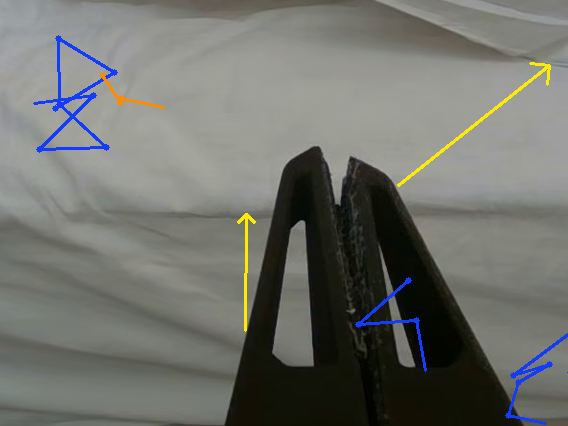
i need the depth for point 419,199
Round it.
0.37 m

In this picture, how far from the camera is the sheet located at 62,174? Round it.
0.37 m

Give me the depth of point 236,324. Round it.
0.41 m

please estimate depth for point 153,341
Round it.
0.43 m

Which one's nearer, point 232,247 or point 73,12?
point 232,247

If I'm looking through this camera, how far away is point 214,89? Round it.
0.39 m

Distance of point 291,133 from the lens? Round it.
0.38 m

